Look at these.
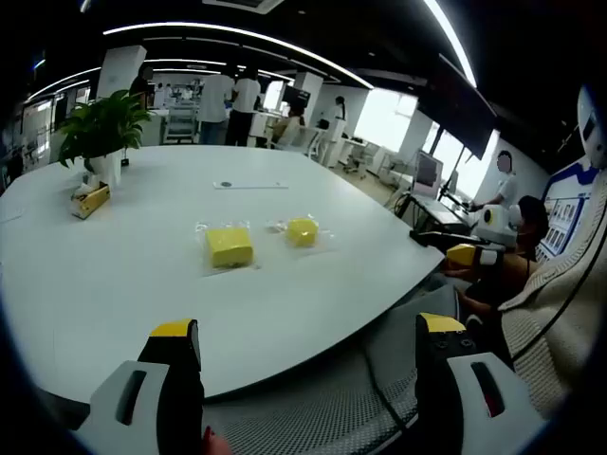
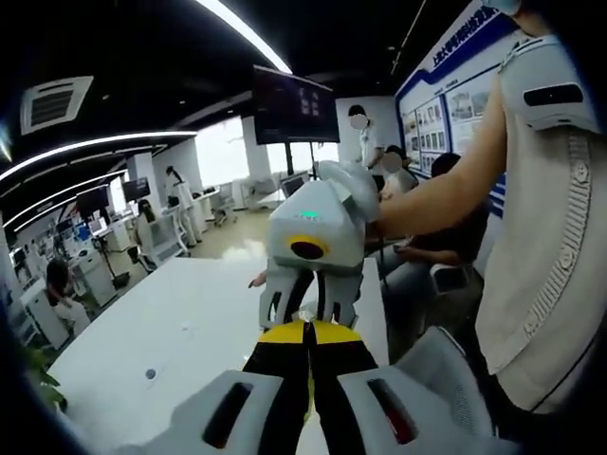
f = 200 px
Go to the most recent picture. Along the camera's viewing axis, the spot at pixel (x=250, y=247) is 307.1 centimeters out.
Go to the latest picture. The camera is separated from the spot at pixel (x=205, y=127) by 476.5 centimeters.
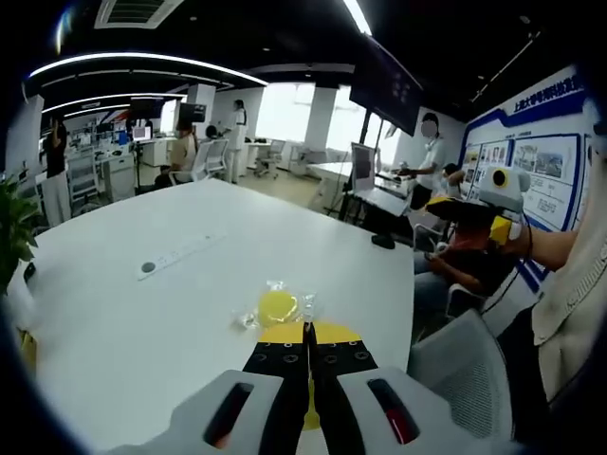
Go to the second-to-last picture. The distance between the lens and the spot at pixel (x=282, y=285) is 17.3 centimeters.
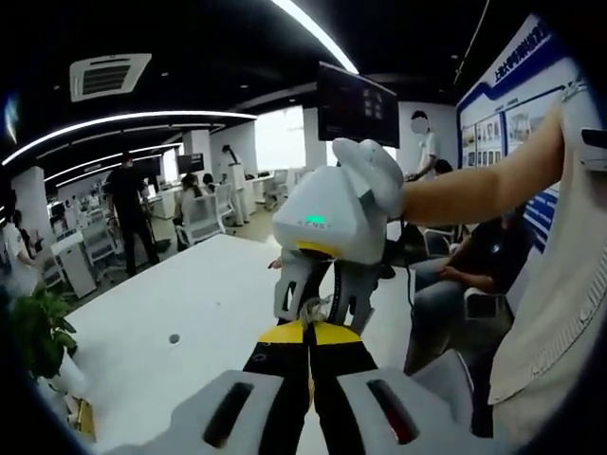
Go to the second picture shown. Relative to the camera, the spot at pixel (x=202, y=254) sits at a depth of 306.0 centimeters.
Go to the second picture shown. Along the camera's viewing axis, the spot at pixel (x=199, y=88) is 266.2 centimeters out.
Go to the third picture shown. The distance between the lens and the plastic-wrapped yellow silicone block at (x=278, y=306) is 35.0 centimeters.
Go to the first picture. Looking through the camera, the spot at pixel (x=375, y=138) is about 506.4 centimeters away.
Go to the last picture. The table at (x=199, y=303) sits 62.4 centimeters from the camera.
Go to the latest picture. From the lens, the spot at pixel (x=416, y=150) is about 375.1 centimeters away.
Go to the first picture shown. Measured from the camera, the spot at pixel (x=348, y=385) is 23.6 centimeters away.
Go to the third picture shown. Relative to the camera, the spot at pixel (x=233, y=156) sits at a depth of 343.4 centimeters.
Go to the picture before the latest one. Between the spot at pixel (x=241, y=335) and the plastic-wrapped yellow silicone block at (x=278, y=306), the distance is 8.9 centimeters.
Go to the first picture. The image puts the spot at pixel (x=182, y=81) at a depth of 379.2 centimeters.
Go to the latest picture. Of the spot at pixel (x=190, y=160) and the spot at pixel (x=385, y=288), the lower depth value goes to the spot at pixel (x=385, y=288).
